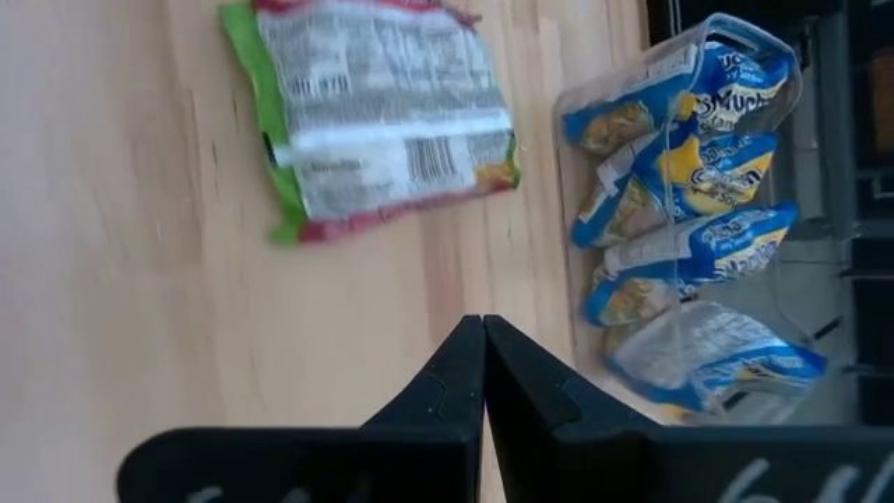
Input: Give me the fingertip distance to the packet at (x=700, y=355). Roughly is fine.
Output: Approximately 259 millimeters
